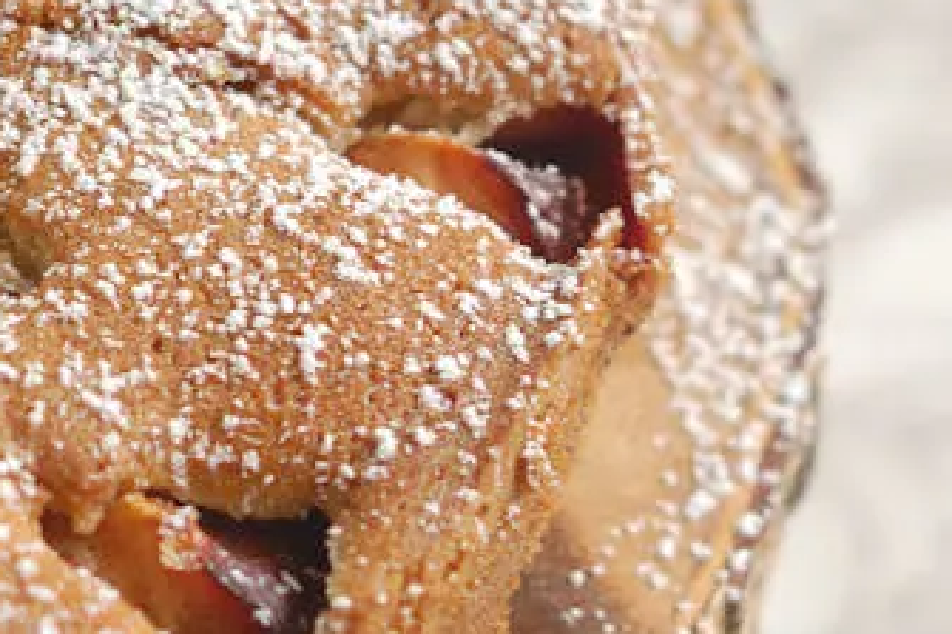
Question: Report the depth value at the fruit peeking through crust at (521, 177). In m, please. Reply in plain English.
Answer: The fruit peeking through crust at (521, 177) lies at roughly 0.382 metres from the camera.

